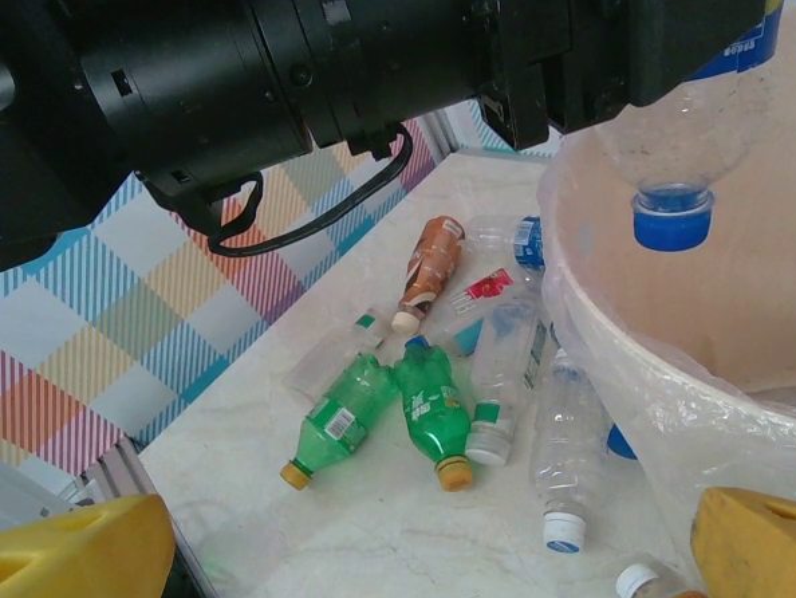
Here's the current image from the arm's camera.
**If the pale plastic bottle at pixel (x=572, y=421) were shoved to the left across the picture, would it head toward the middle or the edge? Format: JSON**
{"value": "the middle"}

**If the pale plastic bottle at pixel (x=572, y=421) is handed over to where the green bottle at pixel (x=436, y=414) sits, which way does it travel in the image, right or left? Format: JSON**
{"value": "left"}

